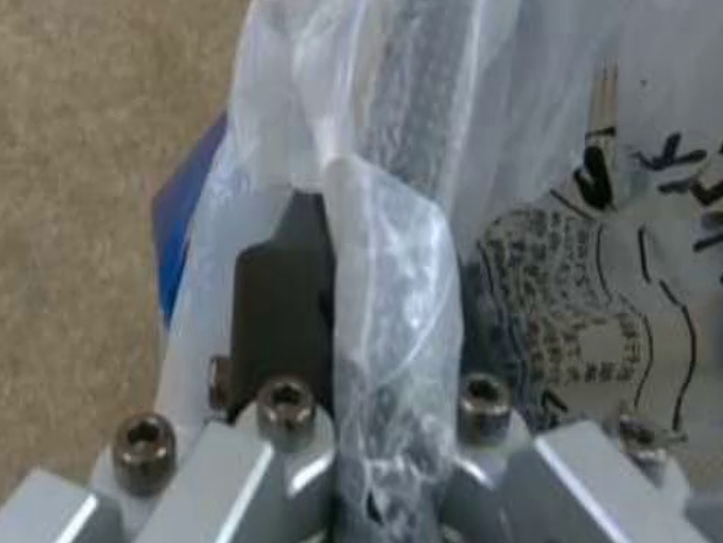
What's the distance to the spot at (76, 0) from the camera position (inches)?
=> 14.9 inches
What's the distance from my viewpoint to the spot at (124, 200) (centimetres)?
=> 36.6 centimetres
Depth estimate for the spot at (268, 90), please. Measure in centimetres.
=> 14.0 centimetres
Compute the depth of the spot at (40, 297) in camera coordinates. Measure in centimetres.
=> 34.1 centimetres
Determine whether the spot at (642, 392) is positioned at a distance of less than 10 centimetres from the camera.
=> nope
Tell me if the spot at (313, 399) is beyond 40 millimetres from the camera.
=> yep
